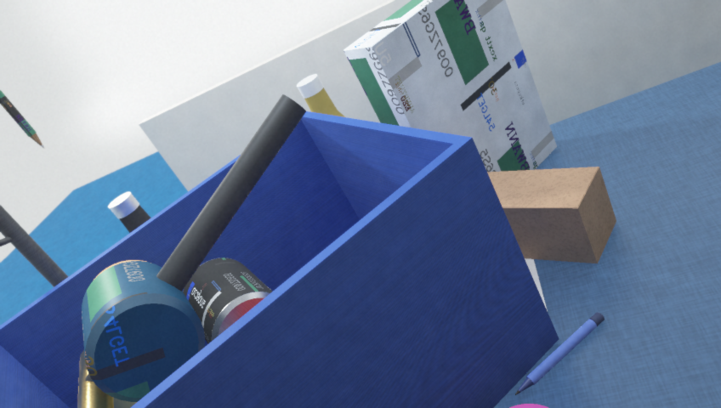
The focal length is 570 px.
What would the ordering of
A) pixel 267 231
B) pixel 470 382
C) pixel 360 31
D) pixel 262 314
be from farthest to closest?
1. pixel 360 31
2. pixel 267 231
3. pixel 470 382
4. pixel 262 314

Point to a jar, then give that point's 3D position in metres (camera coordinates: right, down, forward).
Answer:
(136, 330), at (-0.166, 0.094, 0.420)

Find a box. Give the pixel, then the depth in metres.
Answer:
(557, 212), 0.546 metres

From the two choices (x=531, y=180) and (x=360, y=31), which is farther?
(x=360, y=31)

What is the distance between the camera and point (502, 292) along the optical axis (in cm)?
46.0

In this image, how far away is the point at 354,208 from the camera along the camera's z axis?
2.335ft

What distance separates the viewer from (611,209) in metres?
0.587

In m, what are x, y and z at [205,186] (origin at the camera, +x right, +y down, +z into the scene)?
(-0.168, -0.019, 0.614)

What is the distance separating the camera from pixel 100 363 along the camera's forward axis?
0.412 metres

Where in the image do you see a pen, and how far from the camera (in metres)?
(561, 351), 0.490 metres

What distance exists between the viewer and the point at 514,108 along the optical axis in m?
0.705

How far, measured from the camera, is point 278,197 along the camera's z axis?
66.0 centimetres

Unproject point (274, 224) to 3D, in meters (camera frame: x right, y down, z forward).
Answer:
(-0.101, 0.024, 0.664)

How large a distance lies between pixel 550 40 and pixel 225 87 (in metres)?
0.583

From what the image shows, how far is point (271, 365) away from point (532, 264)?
341mm

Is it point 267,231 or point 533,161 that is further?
point 533,161

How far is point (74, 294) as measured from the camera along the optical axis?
570mm

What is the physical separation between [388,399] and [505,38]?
45.6cm

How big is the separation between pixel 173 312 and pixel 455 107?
384mm

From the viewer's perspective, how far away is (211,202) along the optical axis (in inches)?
18.76
